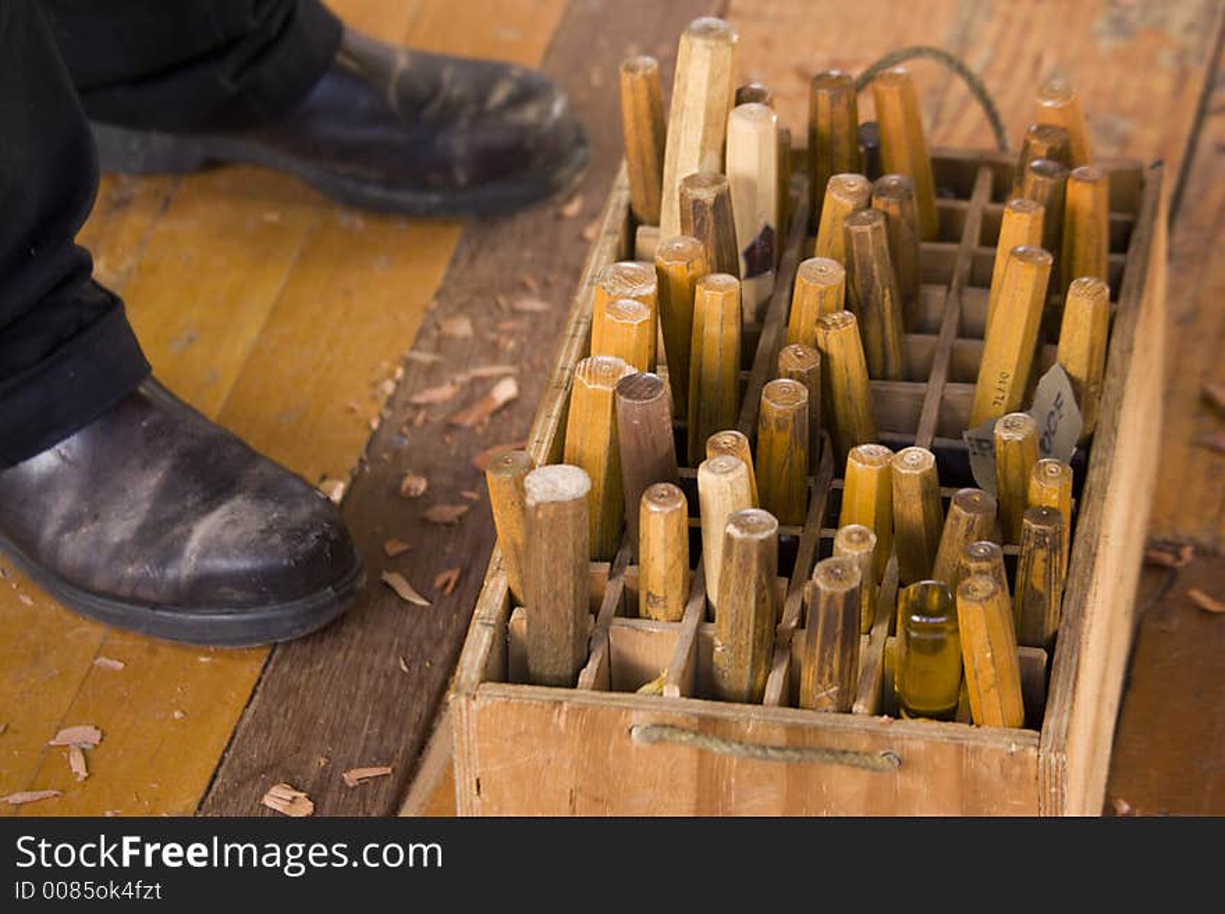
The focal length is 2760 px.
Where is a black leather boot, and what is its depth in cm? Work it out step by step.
Position in the image: (397, 134)
Endpoints: (96, 138), (581, 134)
Size in the image = √((581 - 96)² + (138 - 134)²) = 485 px
True size ≈ 30.3 cm
Depth = focal length · true size / size in the image = 2760 · 30.3 / 485 = 172.4 cm
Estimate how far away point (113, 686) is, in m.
1.390
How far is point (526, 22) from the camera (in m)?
1.920
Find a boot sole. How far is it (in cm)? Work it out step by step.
Position in the image: (329, 181)
Endpoints: (99, 148), (567, 189)
Size in the image = √((567 - 99)² + (189 - 148)²) = 470 px
True size ≈ 29.7 cm
Depth = focal length · true size / size in the image = 2760 · 29.7 / 470 = 174.4 cm
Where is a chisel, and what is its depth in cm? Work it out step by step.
Position in the image: (696, 111)
Endpoints: (671, 237), (716, 20)
Size in the image = √((716 - 671)² + (237 - 20)²) = 222 px
True size ≈ 10.9 cm
Depth = focal length · true size / size in the image = 2760 · 10.9 / 222 = 135.5 cm
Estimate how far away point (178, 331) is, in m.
1.631
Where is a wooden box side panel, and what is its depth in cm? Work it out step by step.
Position in the image: (1108, 533)
Endpoints: (1069, 811), (1158, 166)
Size in the image = √((1158 - 1069)² + (811 - 166)²) = 651 px
True size ≈ 30.5 cm
Depth = focal length · true size / size in the image = 2760 · 30.5 / 651 = 129.3 cm
